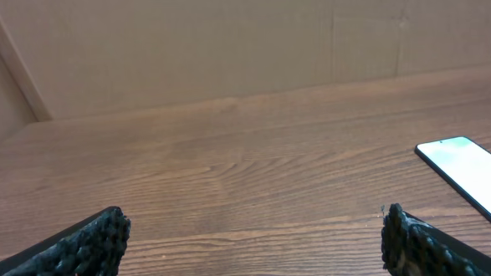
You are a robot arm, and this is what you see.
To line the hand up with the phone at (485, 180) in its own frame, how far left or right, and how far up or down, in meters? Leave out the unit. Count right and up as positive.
+0.260, -0.118
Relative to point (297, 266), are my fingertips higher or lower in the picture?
higher
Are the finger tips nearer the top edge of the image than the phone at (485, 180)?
no
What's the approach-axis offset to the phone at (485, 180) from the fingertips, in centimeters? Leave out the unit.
17.8
